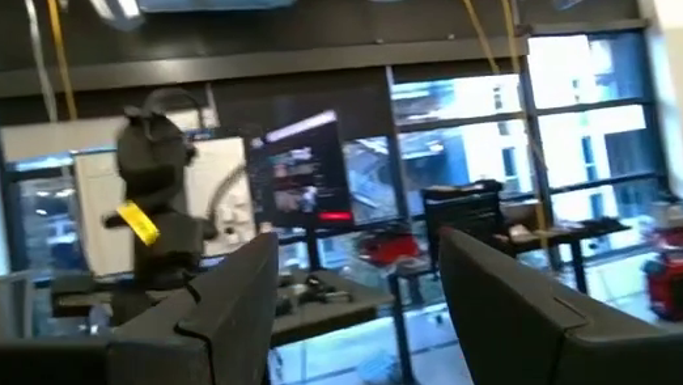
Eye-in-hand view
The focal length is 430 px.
The depth of point [199, 60] is 11 feet.
Given point [104, 56] and point [618, 106], the farther one from the lens is point [618, 106].
The depth of point [59, 235] is 10 feet.
Of point [105, 161] and point [275, 341], the lower depth value goes to point [275, 341].
The 3D distance between point [275, 341] and point [618, 106] comes to 15 feet.
The camera is separated from point [302, 372] by 10 feet.
